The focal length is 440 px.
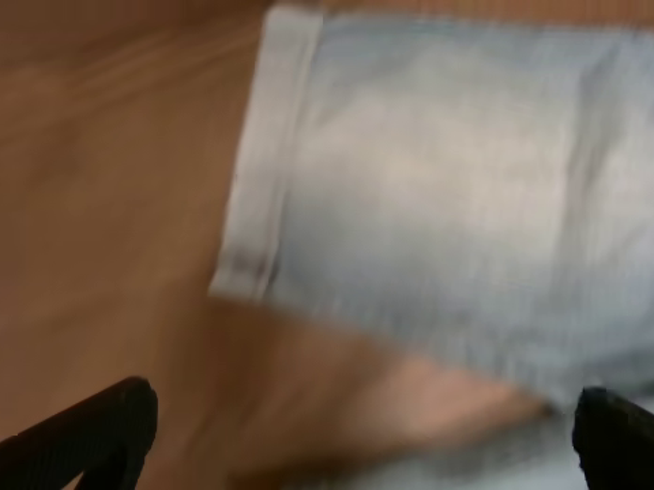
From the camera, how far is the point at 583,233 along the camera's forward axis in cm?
28.4

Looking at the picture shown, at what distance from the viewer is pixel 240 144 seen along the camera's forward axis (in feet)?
0.979

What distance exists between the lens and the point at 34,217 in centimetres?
30.1

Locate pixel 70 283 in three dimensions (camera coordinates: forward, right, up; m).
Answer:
(0.297, -0.163, -0.025)

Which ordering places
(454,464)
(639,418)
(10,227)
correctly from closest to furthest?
(639,418)
(454,464)
(10,227)

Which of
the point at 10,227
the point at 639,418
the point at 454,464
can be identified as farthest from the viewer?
the point at 10,227

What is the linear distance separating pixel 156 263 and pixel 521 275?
23.9 centimetres

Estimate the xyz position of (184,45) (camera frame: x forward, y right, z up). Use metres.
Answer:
(0.304, -0.094, 0.134)

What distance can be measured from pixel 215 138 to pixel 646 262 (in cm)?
30.2

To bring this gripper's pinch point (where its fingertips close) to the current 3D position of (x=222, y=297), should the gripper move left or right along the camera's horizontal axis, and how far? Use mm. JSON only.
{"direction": "left", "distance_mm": 74}

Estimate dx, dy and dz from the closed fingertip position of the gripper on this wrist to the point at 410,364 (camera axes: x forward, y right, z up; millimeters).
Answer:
(189, 47, -43)

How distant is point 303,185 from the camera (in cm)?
29.5

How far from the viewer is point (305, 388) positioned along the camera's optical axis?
286 millimetres

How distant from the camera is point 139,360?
29.2 cm

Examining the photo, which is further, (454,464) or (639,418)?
(454,464)

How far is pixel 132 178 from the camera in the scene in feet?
0.984

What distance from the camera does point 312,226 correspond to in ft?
0.960

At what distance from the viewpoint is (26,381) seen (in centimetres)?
29.5

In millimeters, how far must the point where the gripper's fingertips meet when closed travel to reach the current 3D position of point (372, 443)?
210

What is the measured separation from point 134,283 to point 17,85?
0.501 feet

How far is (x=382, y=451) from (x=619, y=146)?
261mm

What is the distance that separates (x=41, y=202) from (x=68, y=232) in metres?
0.027

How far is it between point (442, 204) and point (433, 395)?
12.5 cm

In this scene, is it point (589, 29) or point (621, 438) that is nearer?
point (621, 438)

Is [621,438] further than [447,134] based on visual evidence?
No

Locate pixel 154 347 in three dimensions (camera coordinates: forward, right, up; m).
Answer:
(0.292, -0.109, -0.066)

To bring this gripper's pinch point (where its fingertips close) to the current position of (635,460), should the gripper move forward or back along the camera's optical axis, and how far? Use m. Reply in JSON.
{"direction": "back", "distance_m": 0.025}
